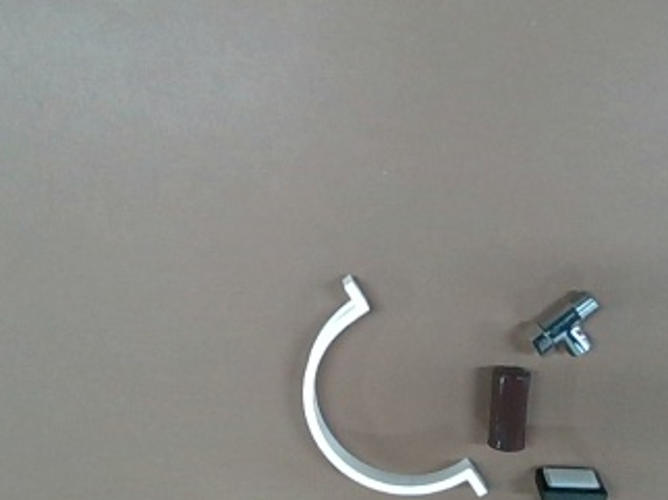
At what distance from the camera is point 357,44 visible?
0.597m

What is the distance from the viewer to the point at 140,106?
61.0cm

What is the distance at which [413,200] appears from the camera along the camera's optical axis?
1.998 feet

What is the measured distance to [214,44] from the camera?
60.2cm

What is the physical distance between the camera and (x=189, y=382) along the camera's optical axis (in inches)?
24.98

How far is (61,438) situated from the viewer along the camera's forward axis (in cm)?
64.5

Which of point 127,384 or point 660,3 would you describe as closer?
point 660,3

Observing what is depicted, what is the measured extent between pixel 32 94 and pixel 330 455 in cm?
35.0

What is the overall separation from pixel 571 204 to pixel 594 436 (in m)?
0.187

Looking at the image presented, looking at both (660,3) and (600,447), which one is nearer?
(660,3)

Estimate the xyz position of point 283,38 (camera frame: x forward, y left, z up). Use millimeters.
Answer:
(599, 36, 155)

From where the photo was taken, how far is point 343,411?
2.072ft

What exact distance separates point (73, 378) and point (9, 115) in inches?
8.08

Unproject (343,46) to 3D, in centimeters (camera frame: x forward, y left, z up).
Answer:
(59.8, -0.8, 14.9)

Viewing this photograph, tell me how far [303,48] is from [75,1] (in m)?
0.169

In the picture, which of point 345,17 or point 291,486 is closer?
point 345,17

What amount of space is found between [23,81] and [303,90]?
20.7cm

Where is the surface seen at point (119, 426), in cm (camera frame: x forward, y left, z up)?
(64.2, 16.8, -13.9)

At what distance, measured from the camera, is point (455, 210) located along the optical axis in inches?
23.95

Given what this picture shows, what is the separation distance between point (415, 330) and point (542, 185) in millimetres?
147

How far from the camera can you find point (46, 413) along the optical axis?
0.643 metres
